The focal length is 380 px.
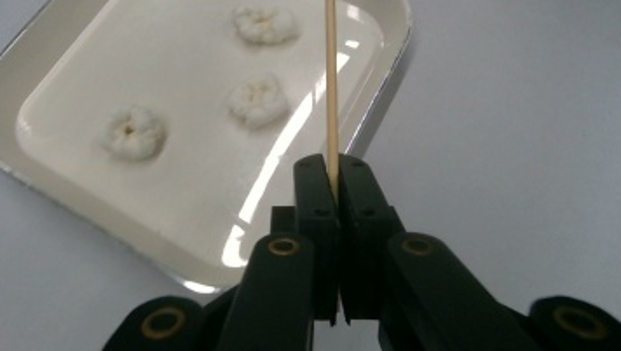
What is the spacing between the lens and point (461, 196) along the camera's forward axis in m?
0.155

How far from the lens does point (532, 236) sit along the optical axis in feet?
0.492

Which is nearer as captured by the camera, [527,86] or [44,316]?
[44,316]

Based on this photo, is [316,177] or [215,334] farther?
[316,177]

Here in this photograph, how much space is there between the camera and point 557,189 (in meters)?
0.155

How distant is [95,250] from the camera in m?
0.147

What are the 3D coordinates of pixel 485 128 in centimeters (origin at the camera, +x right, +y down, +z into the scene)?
(7.4, -2.0, 16.3)

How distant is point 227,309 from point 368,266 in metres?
0.028

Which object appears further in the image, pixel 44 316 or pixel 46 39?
pixel 46 39

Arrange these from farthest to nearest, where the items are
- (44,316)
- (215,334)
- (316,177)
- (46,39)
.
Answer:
(46,39), (44,316), (316,177), (215,334)

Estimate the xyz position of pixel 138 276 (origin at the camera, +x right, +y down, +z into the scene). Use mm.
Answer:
(-67, 39, 145)

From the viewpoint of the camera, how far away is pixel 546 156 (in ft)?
0.523

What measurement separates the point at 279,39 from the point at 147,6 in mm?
71

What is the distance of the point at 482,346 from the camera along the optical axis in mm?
50

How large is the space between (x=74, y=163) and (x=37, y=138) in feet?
0.074

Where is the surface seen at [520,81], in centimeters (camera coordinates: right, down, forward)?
(9.2, -4.1, 17.0)

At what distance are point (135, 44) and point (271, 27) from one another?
6.7 centimetres

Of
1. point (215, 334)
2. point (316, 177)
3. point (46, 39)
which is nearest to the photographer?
point (215, 334)

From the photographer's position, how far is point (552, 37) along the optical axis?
0.176 metres

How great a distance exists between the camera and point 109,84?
0.167m

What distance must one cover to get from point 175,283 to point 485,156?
0.441 feet

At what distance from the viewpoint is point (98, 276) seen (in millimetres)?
144

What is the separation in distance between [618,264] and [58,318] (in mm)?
211
